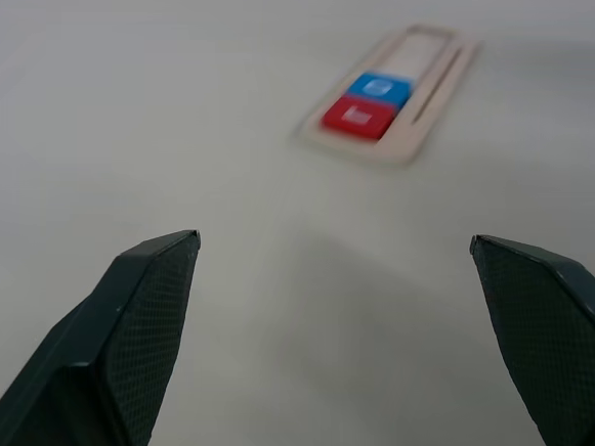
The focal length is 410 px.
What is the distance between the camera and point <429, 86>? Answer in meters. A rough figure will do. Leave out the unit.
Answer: 0.24
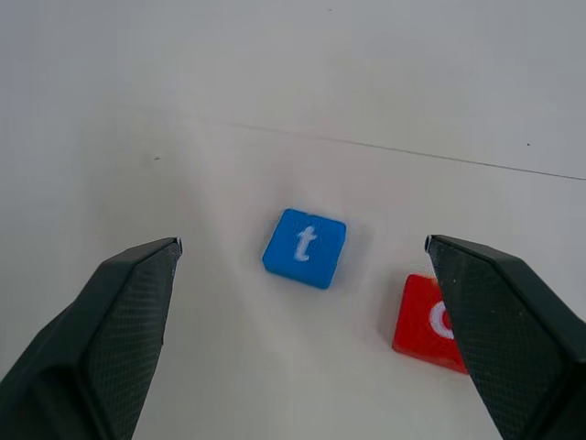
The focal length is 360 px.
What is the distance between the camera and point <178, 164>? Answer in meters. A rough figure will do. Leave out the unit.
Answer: 0.22
